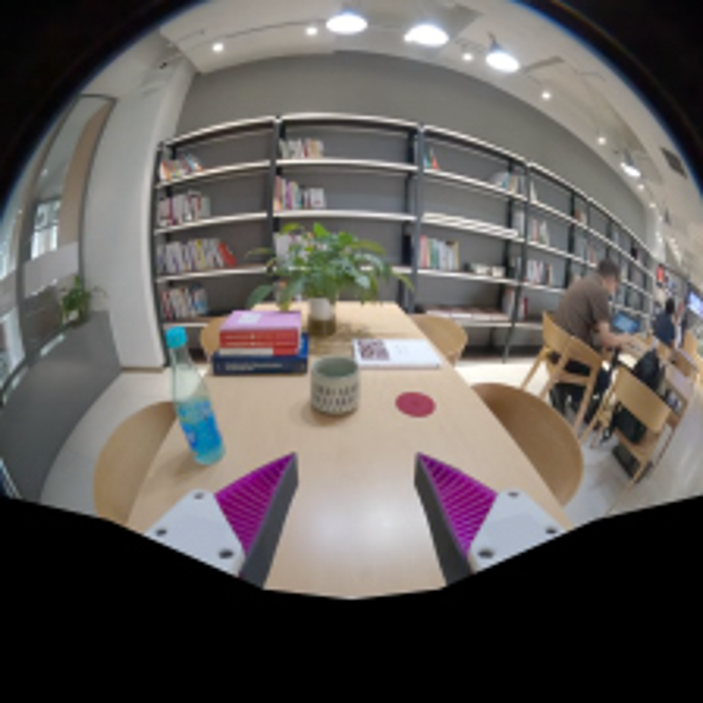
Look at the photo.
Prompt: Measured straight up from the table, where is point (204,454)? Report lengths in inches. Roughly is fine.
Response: about 1 inch

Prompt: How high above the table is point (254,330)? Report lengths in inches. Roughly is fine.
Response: about 4 inches

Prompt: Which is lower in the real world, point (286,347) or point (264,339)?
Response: point (286,347)

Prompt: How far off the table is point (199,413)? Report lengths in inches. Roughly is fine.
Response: about 4 inches

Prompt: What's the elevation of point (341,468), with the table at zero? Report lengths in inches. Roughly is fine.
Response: about 0 inches

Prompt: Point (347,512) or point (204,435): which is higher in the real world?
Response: point (204,435)

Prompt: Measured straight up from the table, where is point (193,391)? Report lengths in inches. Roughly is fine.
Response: about 6 inches

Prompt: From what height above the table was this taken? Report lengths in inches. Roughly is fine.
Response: about 14 inches

